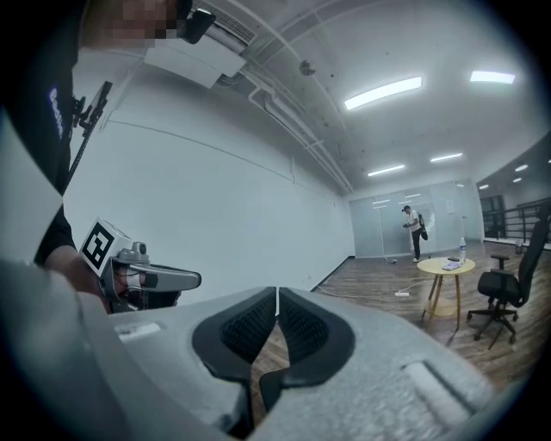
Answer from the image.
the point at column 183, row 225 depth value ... 92 cm.
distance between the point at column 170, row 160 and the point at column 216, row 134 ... 62 cm.
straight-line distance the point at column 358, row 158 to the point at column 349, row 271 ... 355 cm.
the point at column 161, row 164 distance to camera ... 81 cm.
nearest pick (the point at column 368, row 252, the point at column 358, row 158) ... The point at column 358, row 158.
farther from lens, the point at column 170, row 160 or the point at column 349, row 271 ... The point at column 349, row 271.
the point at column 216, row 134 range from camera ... 121 cm.
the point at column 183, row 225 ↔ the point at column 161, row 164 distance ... 55 cm.
